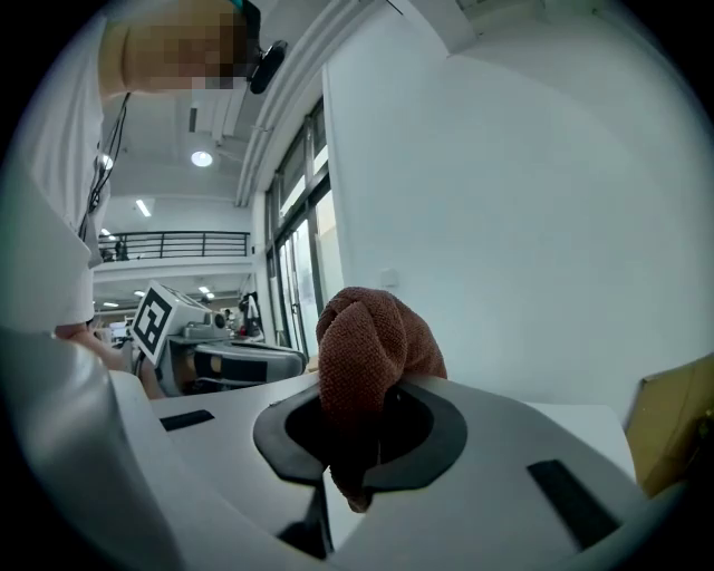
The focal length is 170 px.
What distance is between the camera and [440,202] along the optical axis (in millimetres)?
643

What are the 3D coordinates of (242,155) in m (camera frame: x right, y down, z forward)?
(-3.174, -3.353, 3.256)

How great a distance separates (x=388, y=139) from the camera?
2.629 feet

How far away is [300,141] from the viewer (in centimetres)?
278.5

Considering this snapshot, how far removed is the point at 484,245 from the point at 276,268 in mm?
3479

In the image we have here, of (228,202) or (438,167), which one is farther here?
(228,202)

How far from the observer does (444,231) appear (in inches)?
25.26

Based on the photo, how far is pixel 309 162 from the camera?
2232 mm

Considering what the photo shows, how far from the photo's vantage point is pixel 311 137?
231.6 centimetres

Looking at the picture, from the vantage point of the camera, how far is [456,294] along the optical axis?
2.020 ft

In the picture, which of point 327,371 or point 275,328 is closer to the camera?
point 327,371

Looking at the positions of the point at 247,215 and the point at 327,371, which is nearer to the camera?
the point at 327,371

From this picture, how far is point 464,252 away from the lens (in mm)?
587

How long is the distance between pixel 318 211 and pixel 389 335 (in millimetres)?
2352

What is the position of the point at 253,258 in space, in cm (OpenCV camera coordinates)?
(-272.8, -60.1, 377.1)

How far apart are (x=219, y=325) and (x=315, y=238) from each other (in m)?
2.04

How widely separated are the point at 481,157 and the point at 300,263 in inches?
94.71

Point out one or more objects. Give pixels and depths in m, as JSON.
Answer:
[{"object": "cloth", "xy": [374, 346], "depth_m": 0.065}]
